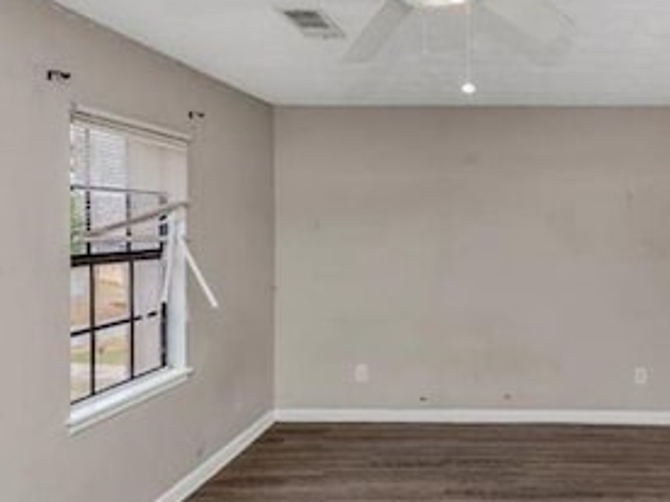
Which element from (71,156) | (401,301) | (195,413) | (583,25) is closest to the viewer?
(583,25)

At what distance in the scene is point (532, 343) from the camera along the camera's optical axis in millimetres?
4608

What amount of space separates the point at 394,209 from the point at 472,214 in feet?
2.01

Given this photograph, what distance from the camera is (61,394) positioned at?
9.89ft

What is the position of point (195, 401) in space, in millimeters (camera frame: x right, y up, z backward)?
(-748, -879, -4059)

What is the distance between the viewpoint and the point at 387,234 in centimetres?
490

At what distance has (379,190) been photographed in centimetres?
490

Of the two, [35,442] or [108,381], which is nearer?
[35,442]

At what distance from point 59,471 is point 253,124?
8.38ft

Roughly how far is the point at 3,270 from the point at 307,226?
2.58 meters

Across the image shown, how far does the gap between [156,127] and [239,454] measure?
7.43 ft

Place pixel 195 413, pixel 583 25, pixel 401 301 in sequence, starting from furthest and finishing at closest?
pixel 401 301 > pixel 195 413 > pixel 583 25

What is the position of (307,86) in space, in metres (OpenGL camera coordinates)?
(-0.13, 1.09, -4.18)

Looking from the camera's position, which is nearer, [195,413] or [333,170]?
[195,413]

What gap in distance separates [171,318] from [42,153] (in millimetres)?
1363

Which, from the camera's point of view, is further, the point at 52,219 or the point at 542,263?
the point at 542,263

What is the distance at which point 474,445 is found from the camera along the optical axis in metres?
4.30

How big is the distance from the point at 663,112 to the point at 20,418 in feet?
14.0

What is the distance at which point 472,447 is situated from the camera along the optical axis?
4258mm

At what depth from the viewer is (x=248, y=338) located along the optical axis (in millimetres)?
4742

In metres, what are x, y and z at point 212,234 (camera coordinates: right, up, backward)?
(-0.70, 0.12, -4.21)

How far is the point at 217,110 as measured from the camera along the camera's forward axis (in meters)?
4.20

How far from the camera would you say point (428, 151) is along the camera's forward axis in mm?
4762
